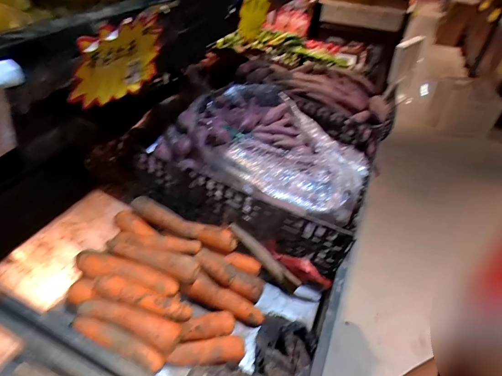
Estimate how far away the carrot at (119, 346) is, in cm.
51.2
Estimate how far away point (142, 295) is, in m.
0.54
